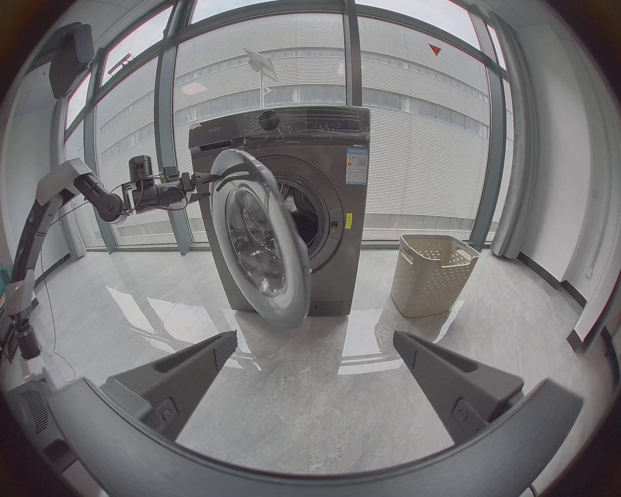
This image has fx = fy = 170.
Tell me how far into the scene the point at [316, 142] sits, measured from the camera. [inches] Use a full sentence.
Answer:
The range from the camera to the point at [316, 142] is 17.1 in.
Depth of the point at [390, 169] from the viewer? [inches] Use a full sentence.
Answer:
From the lens, the point at [390, 169] is about 44.5 in away.
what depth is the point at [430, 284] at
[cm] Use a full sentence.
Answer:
The range from the camera to the point at [430, 284] is 62.4 cm.
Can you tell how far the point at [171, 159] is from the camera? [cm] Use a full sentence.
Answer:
The z-distance from the camera to the point at [171, 159] is 103.2 cm.
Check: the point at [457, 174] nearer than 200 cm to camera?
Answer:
Yes.
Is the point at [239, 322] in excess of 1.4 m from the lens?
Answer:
No.
